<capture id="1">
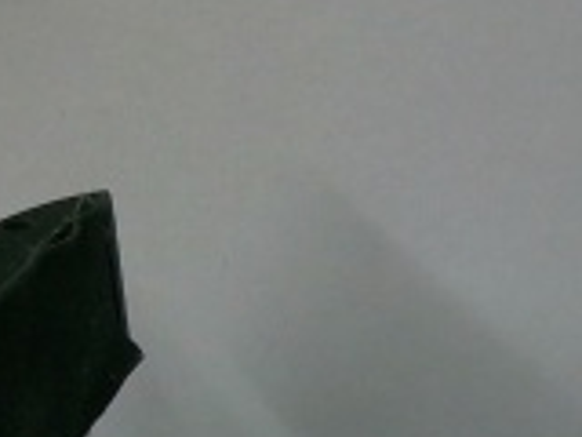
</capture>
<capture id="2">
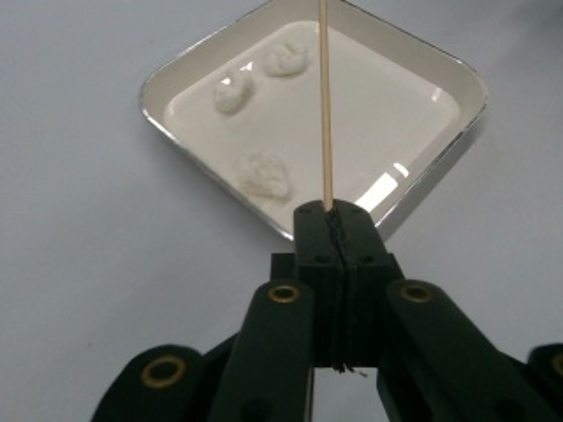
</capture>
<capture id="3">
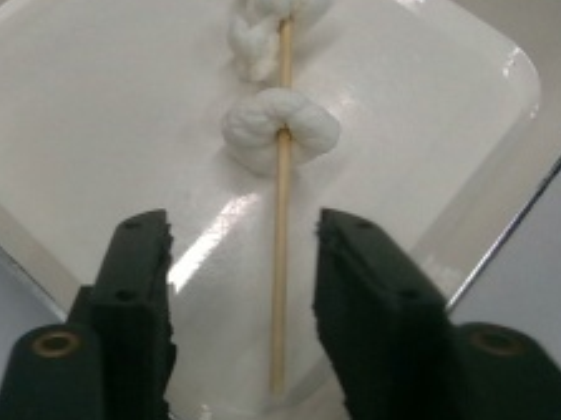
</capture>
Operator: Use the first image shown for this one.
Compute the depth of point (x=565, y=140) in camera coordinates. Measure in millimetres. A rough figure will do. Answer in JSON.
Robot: {"result_mm": 117}
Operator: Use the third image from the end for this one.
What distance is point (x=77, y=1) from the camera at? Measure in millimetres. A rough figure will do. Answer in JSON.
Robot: {"result_mm": 172}
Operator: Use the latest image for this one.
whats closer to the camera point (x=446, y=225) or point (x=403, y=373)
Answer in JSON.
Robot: {"result": "point (x=403, y=373)"}
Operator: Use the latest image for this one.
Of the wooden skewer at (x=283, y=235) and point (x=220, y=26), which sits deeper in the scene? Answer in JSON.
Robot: {"result": "point (x=220, y=26)"}
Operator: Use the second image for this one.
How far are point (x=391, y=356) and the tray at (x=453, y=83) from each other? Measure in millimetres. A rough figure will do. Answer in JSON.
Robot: {"result_mm": 198}
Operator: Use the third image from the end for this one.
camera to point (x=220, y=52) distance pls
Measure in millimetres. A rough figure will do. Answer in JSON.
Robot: {"result_mm": 151}
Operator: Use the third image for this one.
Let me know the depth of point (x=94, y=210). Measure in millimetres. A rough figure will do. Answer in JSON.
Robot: {"result_mm": 127}
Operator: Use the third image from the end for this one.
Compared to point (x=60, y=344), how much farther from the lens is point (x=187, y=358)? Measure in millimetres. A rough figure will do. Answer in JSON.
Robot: {"result_mm": 40}
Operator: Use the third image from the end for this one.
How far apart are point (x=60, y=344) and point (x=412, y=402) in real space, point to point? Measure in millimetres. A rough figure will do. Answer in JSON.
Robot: {"result_mm": 48}
